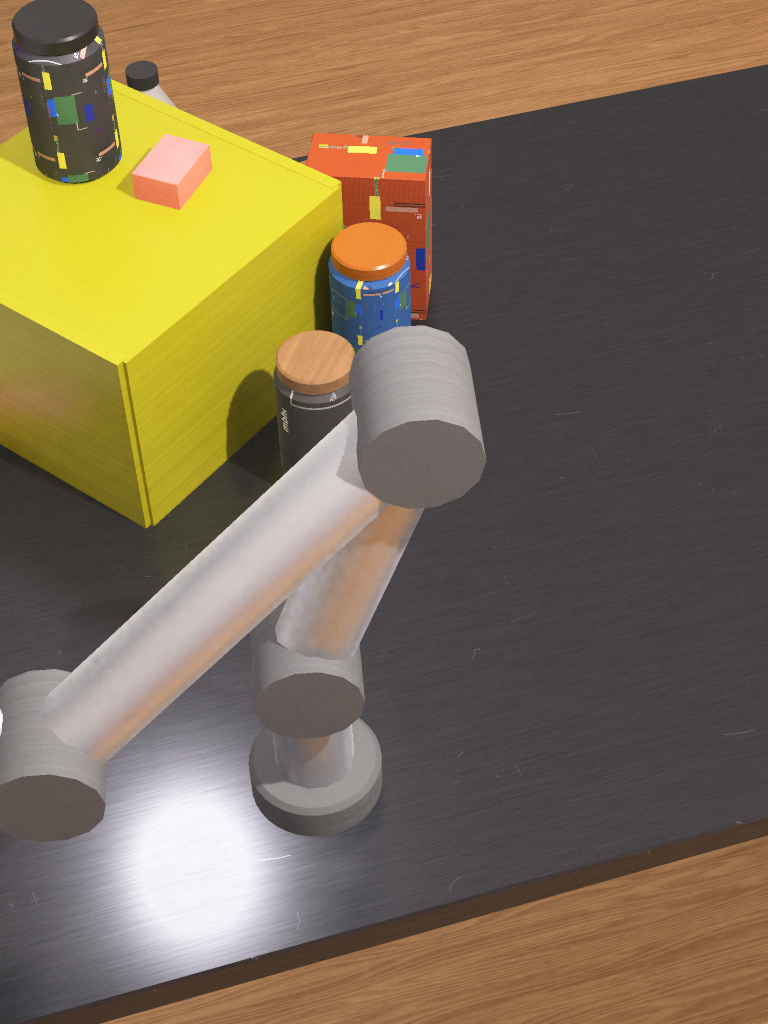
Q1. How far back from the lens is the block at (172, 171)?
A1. 1.49 m

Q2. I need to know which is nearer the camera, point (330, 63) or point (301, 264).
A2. point (301, 264)

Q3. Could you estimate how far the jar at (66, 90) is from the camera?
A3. 1.45 m

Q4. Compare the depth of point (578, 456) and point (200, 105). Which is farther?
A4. point (200, 105)

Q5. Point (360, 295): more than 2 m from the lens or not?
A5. no

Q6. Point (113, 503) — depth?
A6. 1.52 m

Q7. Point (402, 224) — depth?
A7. 1.60 m

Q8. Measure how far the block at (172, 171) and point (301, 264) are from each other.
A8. 0.13 m

